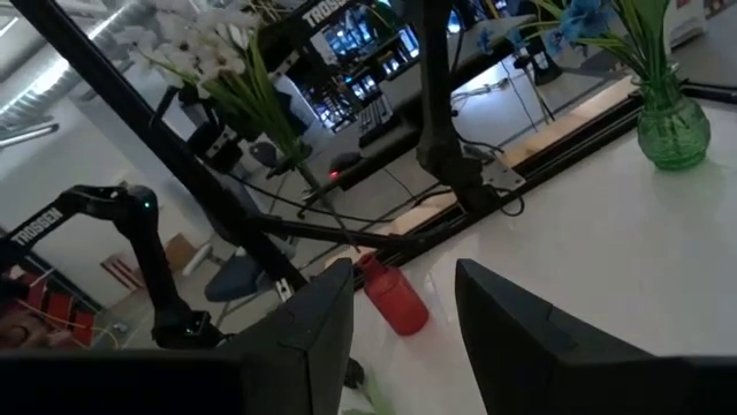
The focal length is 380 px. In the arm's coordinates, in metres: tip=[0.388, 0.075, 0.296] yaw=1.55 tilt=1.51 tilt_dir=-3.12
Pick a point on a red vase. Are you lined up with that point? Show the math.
Red vase: at (395, 302)
Going straight down, the gripper lands: below the image
Gap right in the image: about -0.132 m
Gap up in the image: about 0.317 m
Image right, in the arm's axes = (cos(yaw), sin(yaw)) = (cos(1.55), sin(1.55)) = (0.021, 1.000)
Image up, in the arm's axes = (-sin(yaw), cos(yaw)) = (-1.000, 0.021)
Move = gap right * image right + gap up * image up = -0.132 * (0.021, 1.000) + 0.317 * (-1.000, 0.021) = (-0.320, -0.125) m
New position = tip + move = (0.388, 0.075) + (-0.320, -0.125) = (0.068, -0.050) m
Length of the move = sqrt((-0.320)^2 + (-0.125)^2) = 0.344 m
Lined up (within 0.02 m)? 0.344 >= 0.02, so no
